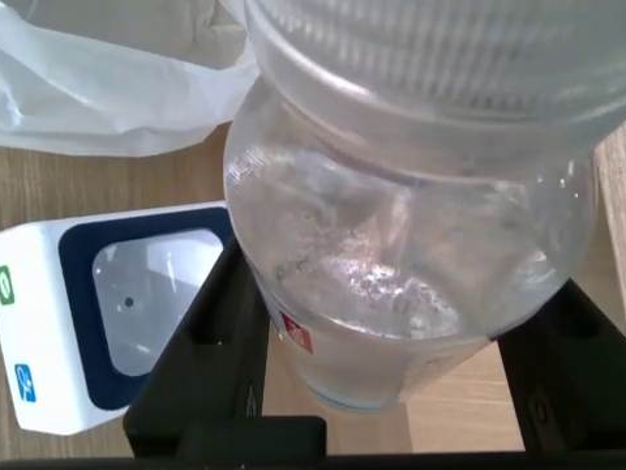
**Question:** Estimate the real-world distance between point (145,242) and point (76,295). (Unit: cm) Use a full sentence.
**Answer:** The direct distance between point (145,242) and point (76,295) works out to 3.9 centimeters.

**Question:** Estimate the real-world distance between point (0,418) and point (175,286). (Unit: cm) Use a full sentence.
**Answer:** The direct distance between point (0,418) and point (175,286) works out to 10.3 centimeters.

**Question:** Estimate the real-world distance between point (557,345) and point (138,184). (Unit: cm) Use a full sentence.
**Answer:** The direct distance between point (557,345) and point (138,184) works out to 25.7 centimeters.

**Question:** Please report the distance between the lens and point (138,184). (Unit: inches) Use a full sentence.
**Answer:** The range from the camera to point (138,184) is 10.8 inches.

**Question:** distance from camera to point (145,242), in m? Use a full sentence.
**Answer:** The camera sees point (145,242) at a depth of 0.216 meters.

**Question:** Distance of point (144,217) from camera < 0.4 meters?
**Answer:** Yep

